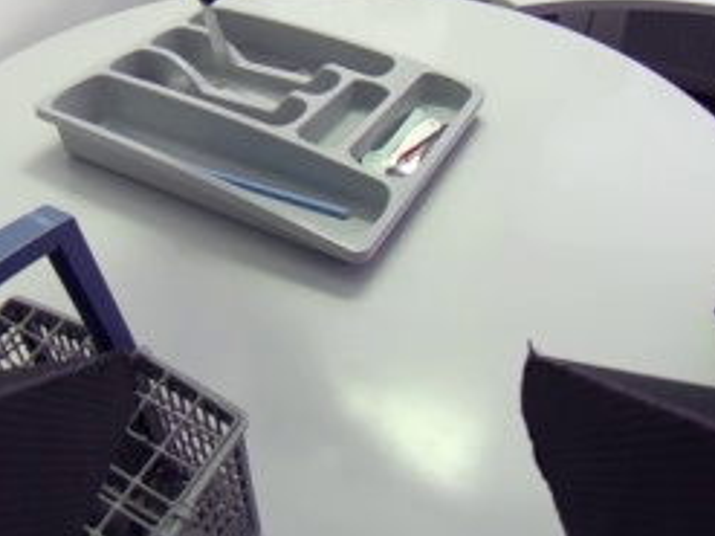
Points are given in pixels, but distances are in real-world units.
[request] How far do you reckon the spot at pixel [270, 514] is from the spot at pixel [699, 201]? Tell me briefly.
[reply] Somewhere around 0.484 m.
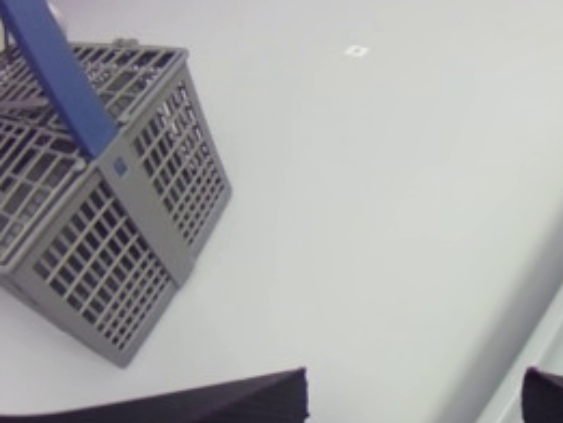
[request] How far do you reckon the spot at pixel [488, 251] is from the spot at pixel [212, 376]? Tell me briefly.
[reply] Somewhere around 0.179 m.
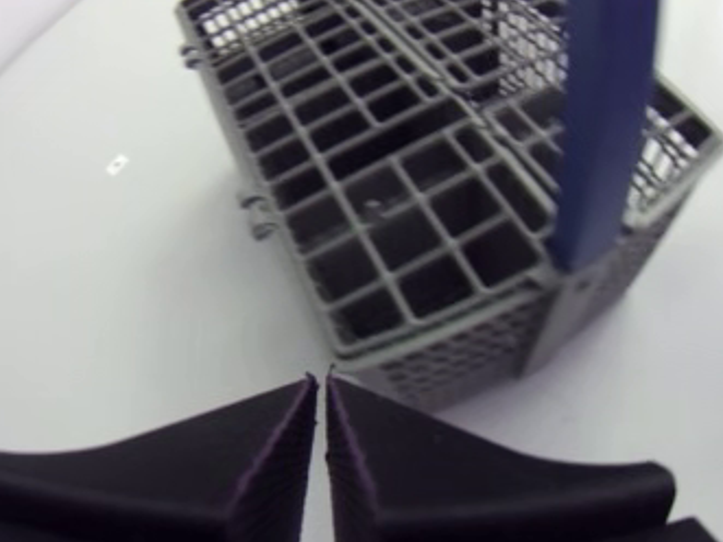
[request] How far do you reckon the spot at pixel [182, 359] is from the spot at pixel [49, 88]? Tell me briefly.
[reply] Somewhere around 0.389 m.
